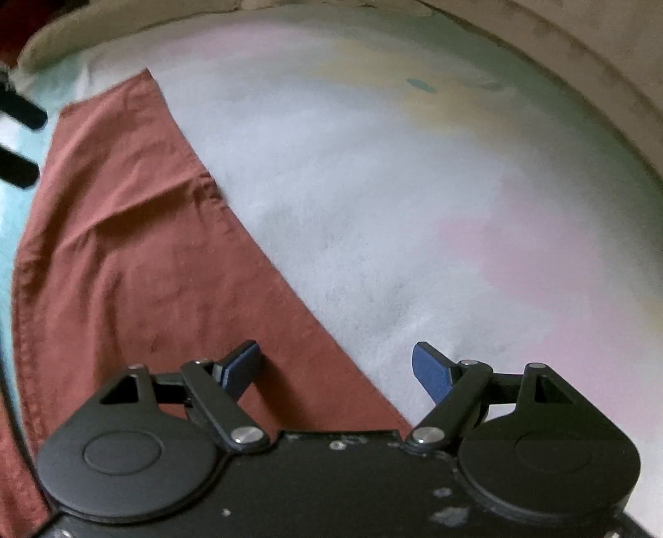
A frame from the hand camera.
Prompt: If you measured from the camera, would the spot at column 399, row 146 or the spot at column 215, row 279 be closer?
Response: the spot at column 215, row 279

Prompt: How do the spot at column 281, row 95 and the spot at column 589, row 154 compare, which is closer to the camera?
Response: the spot at column 281, row 95

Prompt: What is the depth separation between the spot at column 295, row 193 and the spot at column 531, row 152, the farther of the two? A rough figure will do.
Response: 110 millimeters

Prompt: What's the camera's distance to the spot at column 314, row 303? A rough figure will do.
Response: 183 millimeters

